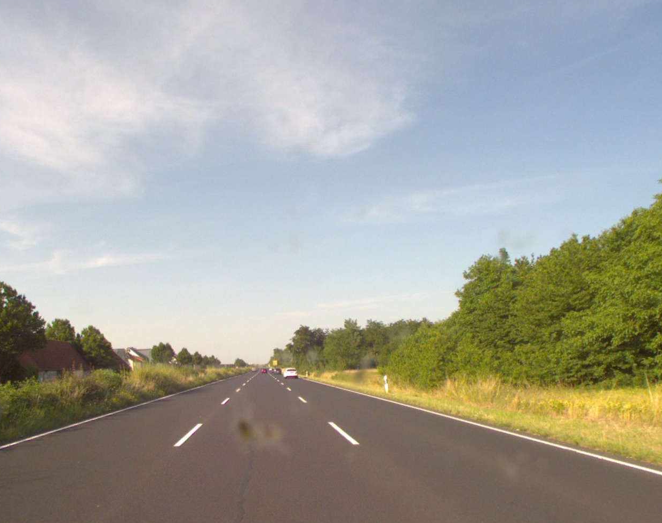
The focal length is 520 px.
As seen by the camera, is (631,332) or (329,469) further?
(631,332)

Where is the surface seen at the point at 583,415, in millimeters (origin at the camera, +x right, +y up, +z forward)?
(7441, -4591, 16039)

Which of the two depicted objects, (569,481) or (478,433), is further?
(478,433)

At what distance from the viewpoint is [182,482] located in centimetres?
625

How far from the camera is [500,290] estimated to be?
41951mm

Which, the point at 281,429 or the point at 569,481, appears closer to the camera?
the point at 569,481

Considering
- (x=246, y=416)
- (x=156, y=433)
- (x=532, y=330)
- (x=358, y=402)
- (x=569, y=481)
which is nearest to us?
(x=569, y=481)

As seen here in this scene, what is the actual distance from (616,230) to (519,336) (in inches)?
332

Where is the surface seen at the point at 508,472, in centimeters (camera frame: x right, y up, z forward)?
(249, -295, 730)

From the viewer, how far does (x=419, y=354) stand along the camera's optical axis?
4038cm

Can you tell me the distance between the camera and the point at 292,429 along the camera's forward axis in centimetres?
1207

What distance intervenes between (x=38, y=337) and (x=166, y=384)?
22.8 m

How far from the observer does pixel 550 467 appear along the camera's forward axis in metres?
7.62

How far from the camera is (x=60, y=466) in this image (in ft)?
24.0

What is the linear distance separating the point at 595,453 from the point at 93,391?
633 inches

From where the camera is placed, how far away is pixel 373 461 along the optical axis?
26.4ft

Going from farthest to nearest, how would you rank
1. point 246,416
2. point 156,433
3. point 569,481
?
point 246,416
point 156,433
point 569,481

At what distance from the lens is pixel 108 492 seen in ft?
18.5

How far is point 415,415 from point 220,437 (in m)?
7.29

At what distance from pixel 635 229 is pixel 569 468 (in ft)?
99.5

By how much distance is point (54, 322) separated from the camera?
235ft

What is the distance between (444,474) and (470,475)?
0.34 meters

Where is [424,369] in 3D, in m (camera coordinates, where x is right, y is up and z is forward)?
(5.52, -6.51, 31.66)
